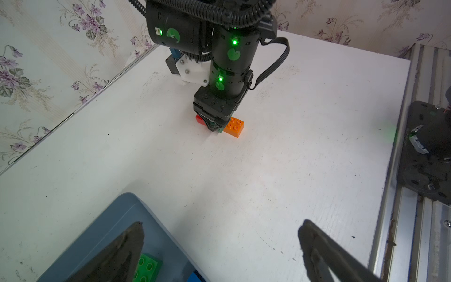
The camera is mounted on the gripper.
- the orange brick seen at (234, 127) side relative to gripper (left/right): right
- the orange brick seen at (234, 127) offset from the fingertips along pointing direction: 0.252 meters
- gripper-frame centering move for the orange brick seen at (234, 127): 0.025 meters to the right, 0.045 meters down
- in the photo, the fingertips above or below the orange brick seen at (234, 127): below
